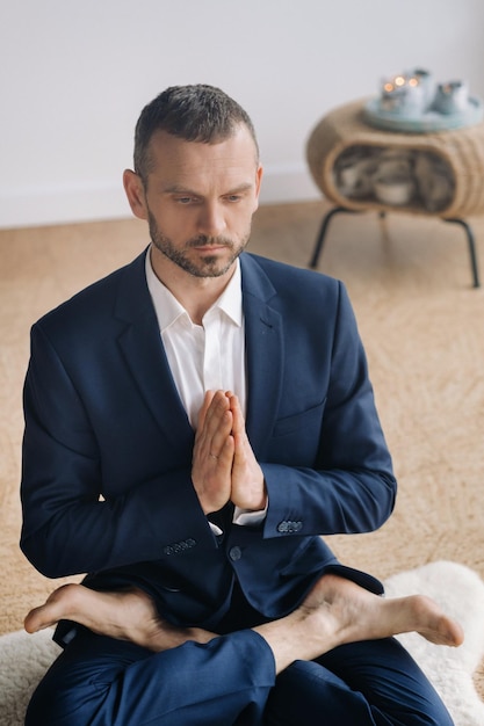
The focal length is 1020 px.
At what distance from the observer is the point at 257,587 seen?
61.8 inches

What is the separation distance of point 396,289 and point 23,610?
1.80 meters

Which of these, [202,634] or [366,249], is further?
[366,249]

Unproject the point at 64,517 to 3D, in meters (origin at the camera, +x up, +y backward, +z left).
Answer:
(-0.23, -1.49, 0.26)

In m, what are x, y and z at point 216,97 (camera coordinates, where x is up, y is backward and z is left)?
(0.36, -1.38, 0.03)

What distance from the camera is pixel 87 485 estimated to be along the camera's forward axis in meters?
1.55

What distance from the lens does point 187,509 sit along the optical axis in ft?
4.78

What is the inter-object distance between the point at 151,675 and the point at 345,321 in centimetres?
59

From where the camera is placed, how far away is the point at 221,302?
1.50 m

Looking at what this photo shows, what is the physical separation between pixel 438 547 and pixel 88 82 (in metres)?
2.36

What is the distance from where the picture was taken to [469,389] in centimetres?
280

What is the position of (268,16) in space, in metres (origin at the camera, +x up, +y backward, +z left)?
(1.31, -3.85, -0.10)

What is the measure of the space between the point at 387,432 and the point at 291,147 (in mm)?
1822

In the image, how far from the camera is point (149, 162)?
1.39 meters

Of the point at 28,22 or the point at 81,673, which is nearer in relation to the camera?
the point at 81,673

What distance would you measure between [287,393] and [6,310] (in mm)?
1925

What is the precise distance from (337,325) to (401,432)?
1.12 m

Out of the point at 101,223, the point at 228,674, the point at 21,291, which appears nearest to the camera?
the point at 228,674

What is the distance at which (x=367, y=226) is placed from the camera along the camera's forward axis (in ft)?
12.8

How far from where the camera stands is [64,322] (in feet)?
4.85

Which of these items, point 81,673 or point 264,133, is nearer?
point 81,673

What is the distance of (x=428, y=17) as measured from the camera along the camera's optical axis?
13.1ft

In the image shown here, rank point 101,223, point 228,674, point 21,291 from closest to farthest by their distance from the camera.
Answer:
point 228,674 < point 21,291 < point 101,223
